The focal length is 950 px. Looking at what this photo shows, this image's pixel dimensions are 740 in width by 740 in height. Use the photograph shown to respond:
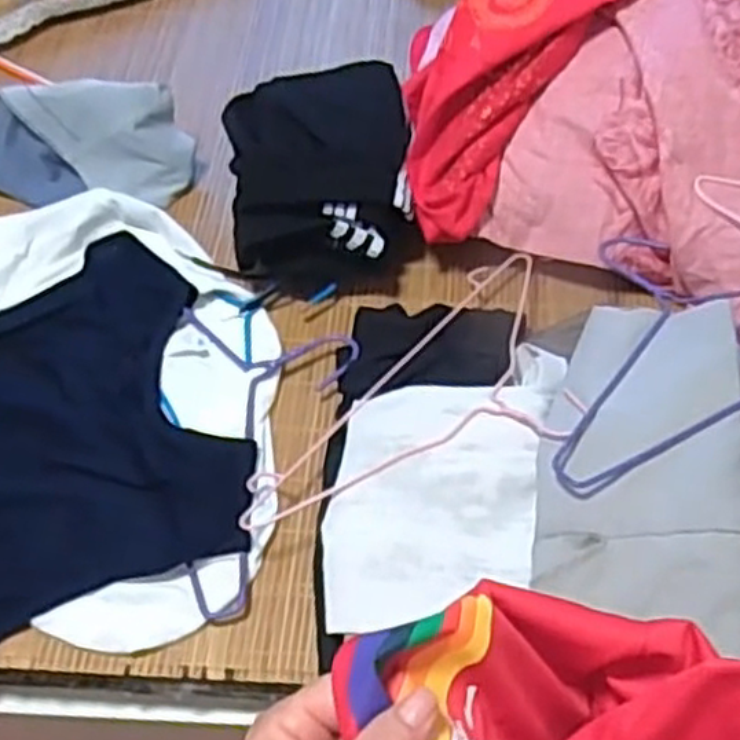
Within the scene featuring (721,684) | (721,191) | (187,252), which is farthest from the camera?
(187,252)

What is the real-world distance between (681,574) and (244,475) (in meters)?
0.35

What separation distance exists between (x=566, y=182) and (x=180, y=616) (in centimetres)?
50.8

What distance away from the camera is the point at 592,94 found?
2.858 feet

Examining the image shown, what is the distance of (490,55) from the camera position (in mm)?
873

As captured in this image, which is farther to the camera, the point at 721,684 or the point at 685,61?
the point at 685,61

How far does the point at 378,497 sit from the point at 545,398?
153 mm

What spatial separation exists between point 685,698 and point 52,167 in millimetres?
836

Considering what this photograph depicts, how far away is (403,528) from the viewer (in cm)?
70.6

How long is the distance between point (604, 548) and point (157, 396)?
1.379 ft

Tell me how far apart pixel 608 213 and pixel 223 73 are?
50.7 cm

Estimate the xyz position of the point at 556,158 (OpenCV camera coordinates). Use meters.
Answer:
(0.174, -0.196, 0.877)

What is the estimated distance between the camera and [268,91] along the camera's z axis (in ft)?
3.06

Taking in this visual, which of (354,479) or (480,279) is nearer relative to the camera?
(354,479)

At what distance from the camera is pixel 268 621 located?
0.74 metres

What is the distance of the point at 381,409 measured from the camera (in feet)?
2.59

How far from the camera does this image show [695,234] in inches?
32.59

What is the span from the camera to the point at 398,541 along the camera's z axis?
0.70 meters

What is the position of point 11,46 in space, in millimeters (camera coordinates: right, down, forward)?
(-427, -387, 1165)

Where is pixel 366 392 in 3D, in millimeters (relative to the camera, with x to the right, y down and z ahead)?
(-2, 20, 830)

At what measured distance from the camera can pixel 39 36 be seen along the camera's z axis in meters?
1.19

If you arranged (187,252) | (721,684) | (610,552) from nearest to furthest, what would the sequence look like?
(721,684) < (610,552) < (187,252)

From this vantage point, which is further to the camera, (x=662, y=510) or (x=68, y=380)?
(x=68, y=380)
